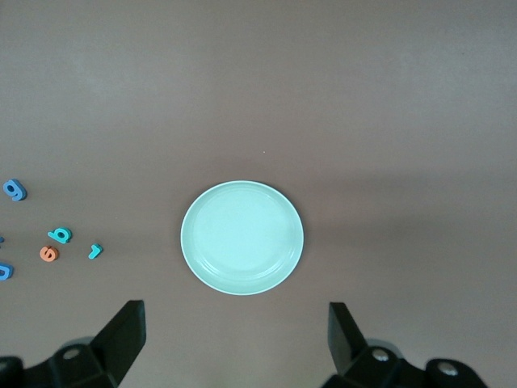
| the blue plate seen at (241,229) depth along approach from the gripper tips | 356 mm |
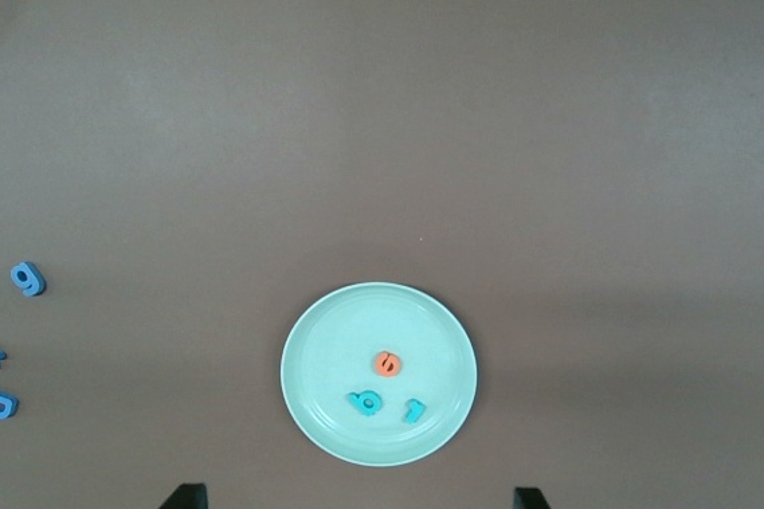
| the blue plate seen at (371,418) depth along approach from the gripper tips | 384 mm |
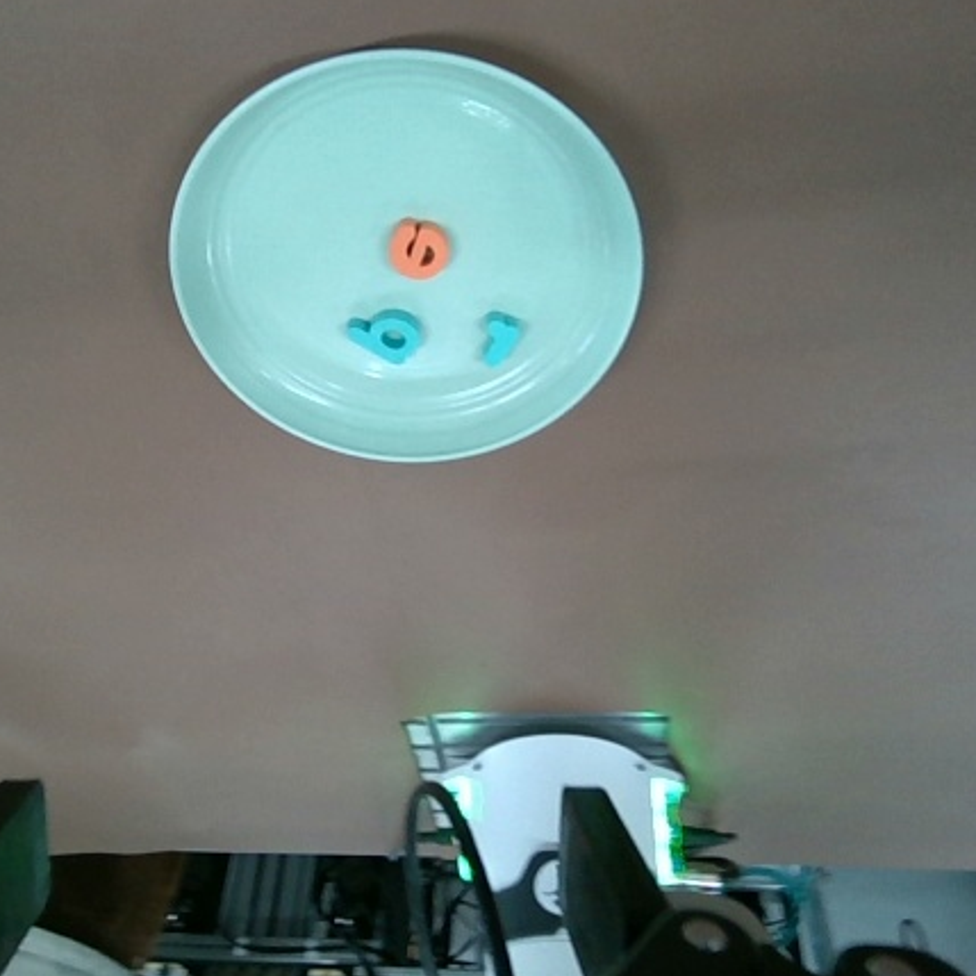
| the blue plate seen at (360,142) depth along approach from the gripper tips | 208 mm |
